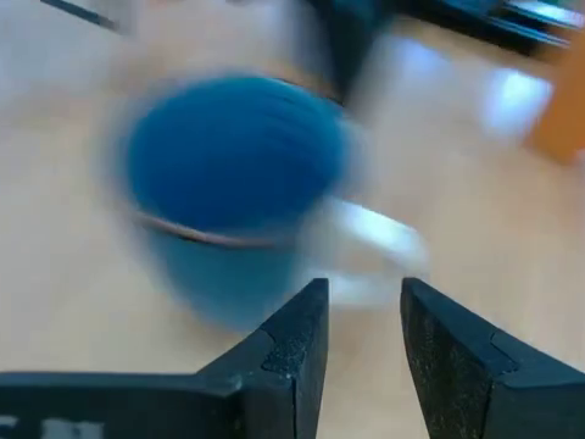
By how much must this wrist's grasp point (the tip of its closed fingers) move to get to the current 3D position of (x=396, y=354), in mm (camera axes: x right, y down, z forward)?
(35, 51, 94)

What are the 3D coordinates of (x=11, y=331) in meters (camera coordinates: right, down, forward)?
(-0.133, 0.053, 0.198)

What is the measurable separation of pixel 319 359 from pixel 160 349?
0.455ft

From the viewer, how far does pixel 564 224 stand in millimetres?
268

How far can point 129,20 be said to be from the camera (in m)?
0.385

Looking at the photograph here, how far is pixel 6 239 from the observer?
229 millimetres

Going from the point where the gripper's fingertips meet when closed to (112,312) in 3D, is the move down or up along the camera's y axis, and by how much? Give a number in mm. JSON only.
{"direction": "down", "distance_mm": 27}

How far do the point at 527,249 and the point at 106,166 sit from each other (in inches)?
11.22

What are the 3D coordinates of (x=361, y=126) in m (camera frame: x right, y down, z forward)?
(0.056, -0.076, 0.318)

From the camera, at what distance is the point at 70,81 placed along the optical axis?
0.321 m

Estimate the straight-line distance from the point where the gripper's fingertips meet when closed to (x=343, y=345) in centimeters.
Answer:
10.6

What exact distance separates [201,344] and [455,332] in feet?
0.510

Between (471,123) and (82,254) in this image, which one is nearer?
(82,254)

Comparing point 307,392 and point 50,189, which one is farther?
point 50,189

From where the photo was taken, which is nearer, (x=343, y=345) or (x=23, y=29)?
(x=343, y=345)

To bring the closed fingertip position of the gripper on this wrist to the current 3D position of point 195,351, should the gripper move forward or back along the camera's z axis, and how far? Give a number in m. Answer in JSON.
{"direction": "forward", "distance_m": 0.089}

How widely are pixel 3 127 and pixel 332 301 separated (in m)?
0.251

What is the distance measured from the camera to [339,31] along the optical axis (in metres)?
0.165

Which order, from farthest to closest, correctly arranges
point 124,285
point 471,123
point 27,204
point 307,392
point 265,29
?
1. point 265,29
2. point 471,123
3. point 27,204
4. point 124,285
5. point 307,392

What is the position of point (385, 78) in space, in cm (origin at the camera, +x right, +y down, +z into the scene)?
(8.8, -13.2, 36.5)

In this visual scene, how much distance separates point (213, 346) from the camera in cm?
19.9

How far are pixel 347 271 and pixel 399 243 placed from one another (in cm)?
4.2

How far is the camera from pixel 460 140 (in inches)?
12.48

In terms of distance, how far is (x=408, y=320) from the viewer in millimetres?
93

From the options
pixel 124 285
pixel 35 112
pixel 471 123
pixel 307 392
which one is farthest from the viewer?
pixel 471 123

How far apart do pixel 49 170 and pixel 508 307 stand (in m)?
0.297

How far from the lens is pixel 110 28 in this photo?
1.223 ft
